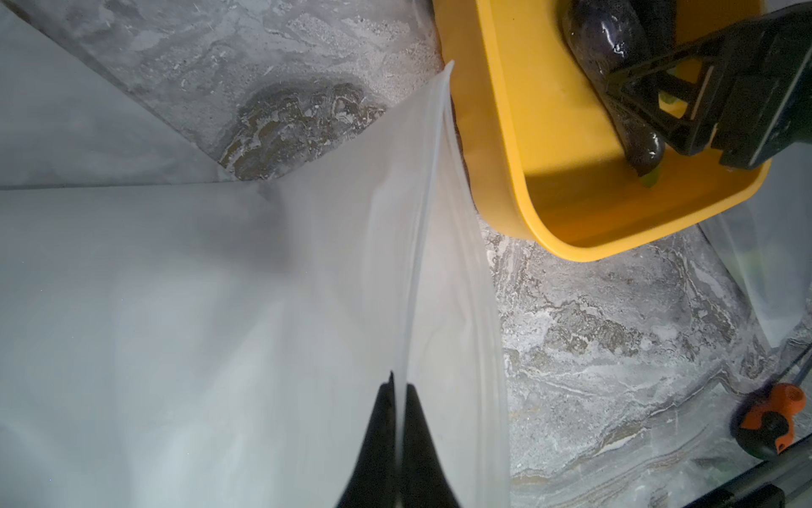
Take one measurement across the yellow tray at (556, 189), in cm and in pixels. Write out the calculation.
Real size: about 18.8 cm
Edges: (442, 48), (675, 231)
Apparent size = sqrt((675 - 442)^2 + (231 - 48)^2) = 296 px
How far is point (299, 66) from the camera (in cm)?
17.9
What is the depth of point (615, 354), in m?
0.270
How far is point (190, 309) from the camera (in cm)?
16.1
